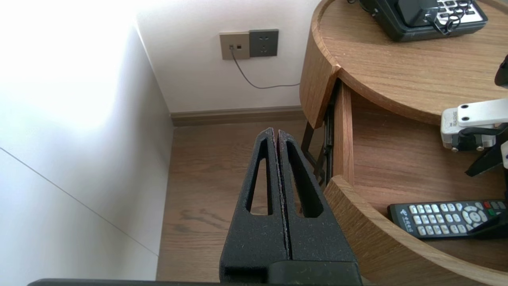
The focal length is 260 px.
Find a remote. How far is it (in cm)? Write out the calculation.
Location: (443, 219)
Edge pixels: (446, 201), (448, 238)
Apparent span = sqrt((448 - 446)^2 + (238 - 201)^2) = 37 px
True span ≈ 5.2 cm
Distance from the camera = focal length * true span / apparent span = 260 * 5.2 / 37 = 36.5 cm
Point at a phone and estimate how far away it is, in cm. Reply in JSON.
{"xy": [413, 20], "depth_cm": 39.6}
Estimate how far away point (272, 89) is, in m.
0.939
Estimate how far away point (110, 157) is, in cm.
53.4
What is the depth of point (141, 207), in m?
0.663
